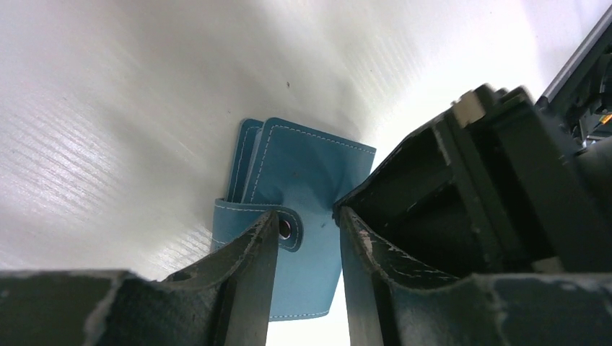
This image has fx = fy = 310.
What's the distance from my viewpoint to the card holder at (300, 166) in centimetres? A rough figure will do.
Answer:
15 centimetres
